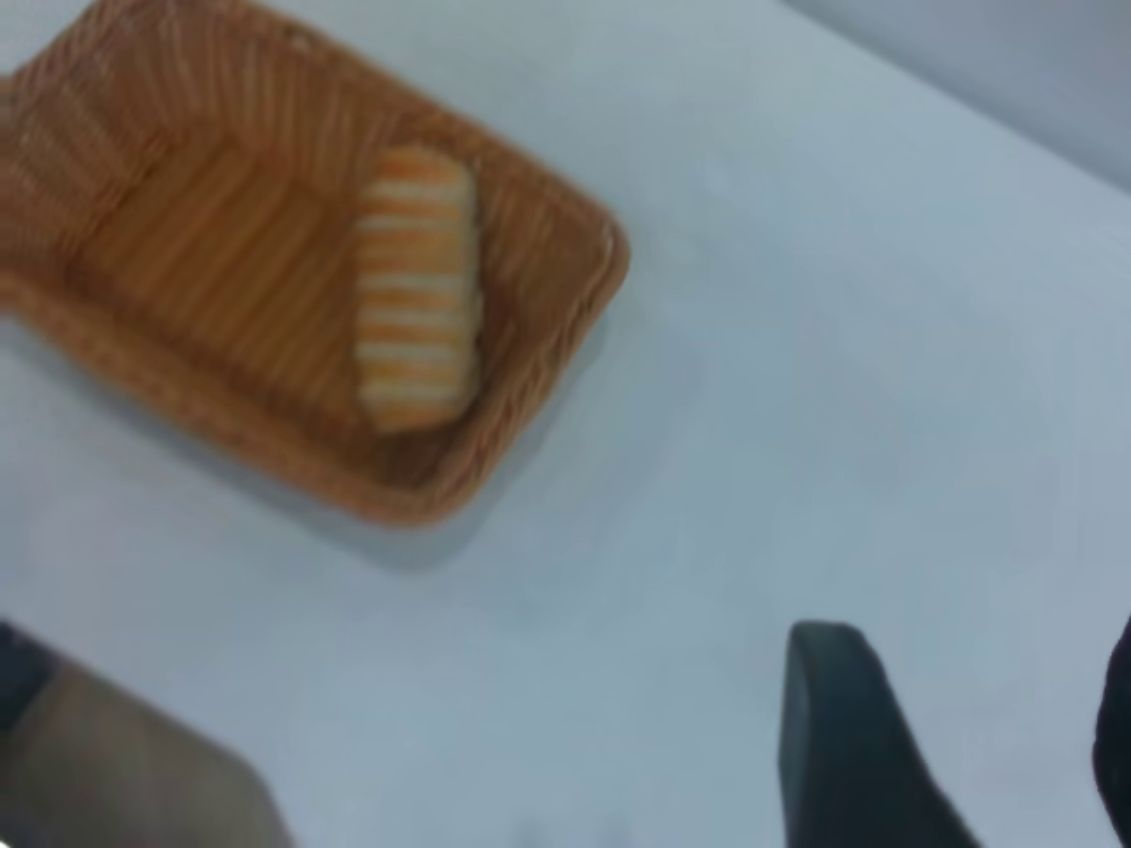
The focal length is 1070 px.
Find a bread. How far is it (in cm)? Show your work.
Pixel: (417, 288)
Opposite edges: (417, 430), (421, 146)
Size in pixels = sqrt((421 - 417)^2 + (430 - 146)^2) = 284 px
Physical size: about 14.2 cm
Distance from the camera = focal length * physical size / size in pixels = 1070 * 14.2 / 284 = 53.5 cm
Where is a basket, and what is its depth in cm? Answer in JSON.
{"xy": [212, 230], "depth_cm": 58.6}
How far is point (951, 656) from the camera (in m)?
0.572
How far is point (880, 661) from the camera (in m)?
0.564
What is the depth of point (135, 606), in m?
0.521
